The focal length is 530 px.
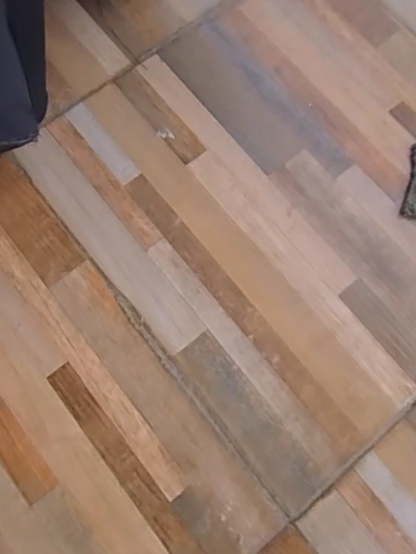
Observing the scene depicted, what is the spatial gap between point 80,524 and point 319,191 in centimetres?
33.9

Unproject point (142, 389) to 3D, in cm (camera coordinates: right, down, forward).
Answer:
(-5.4, 9.0, 44.6)

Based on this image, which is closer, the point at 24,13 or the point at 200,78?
the point at 24,13

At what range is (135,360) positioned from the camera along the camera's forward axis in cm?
45.0

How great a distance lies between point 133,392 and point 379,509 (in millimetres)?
211

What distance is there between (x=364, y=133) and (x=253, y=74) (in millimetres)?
123

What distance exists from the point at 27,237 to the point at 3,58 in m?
0.175

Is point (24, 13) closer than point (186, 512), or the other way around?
point (24, 13)

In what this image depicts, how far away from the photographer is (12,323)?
450mm

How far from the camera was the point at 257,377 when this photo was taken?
453mm

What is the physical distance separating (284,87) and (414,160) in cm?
14.2

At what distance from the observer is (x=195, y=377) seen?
1.475 ft

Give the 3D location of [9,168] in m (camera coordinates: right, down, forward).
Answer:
(-0.181, -0.099, 0.473)

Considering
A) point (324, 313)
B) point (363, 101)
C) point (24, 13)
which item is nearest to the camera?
point (24, 13)

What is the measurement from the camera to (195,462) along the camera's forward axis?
0.438m

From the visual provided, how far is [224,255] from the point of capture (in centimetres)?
47.6

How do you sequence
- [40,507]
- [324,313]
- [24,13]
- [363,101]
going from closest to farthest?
[24,13]
[40,507]
[324,313]
[363,101]

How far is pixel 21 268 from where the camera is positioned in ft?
1.505

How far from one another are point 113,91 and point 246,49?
0.462 feet

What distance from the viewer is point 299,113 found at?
19.97 inches

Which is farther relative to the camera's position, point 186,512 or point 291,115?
point 291,115

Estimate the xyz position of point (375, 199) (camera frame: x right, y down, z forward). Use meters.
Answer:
(0.154, -0.073, 0.494)

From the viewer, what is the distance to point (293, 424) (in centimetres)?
44.8
